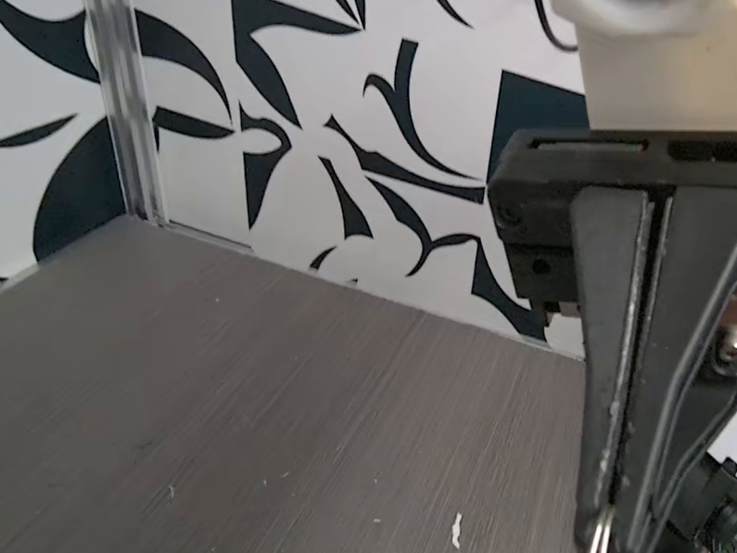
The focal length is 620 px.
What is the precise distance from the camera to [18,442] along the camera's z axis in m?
0.671

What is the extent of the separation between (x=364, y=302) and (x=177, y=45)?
36.7 centimetres

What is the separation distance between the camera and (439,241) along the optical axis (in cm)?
85.2

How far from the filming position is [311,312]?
2.715ft

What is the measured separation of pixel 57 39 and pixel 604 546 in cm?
89.7

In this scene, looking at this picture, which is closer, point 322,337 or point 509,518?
point 509,518

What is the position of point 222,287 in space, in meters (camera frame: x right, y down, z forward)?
(-0.161, 0.015, 0.865)

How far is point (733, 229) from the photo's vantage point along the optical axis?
0.409ft

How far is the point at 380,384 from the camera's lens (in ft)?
2.370

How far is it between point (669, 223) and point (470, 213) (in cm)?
68.6

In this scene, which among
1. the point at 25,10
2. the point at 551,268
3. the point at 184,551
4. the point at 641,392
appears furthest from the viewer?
the point at 25,10

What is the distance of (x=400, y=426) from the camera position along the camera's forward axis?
67.2cm

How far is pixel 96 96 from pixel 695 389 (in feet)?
2.989

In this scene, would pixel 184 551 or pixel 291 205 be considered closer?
pixel 184 551

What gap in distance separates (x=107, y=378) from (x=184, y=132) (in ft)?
1.161

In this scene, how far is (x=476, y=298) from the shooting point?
34.13 inches

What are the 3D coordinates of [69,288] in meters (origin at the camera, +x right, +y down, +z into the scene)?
(-0.312, 0.017, 0.854)

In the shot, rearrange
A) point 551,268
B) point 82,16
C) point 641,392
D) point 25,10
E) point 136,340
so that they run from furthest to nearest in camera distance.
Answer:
point 82,16 > point 25,10 > point 136,340 > point 551,268 > point 641,392

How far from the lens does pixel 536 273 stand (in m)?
0.189

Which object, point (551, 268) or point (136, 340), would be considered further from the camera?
point (136, 340)

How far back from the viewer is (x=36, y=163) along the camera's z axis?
2.927 ft

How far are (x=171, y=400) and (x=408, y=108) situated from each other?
1.290 ft

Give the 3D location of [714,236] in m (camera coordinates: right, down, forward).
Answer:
(0.077, -0.009, 0.126)
